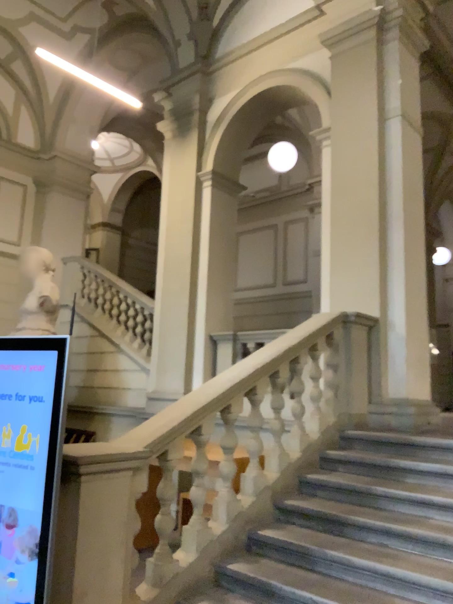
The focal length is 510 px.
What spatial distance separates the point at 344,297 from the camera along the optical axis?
196 inches

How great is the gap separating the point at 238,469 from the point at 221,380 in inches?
37.0

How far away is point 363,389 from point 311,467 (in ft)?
3.31

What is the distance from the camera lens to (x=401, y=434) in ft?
13.0

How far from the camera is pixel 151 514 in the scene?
2.82 m

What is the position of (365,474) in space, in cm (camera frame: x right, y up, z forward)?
(100, -126, 368)

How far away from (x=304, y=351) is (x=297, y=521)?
1337 mm

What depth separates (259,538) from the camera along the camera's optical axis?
325 cm

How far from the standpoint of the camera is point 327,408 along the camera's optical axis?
439cm

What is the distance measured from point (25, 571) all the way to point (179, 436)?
1077mm

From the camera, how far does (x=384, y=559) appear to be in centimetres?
281

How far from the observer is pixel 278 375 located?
392 cm

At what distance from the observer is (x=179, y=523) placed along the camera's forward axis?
9.77 feet

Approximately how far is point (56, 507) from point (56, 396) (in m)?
0.49

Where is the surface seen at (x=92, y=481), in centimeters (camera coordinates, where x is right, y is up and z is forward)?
(-65, -87, 244)

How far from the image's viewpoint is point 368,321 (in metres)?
4.71

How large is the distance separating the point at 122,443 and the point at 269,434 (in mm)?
1499

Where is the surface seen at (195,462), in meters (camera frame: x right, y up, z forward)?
(-0.19, -1.00, 3.12)
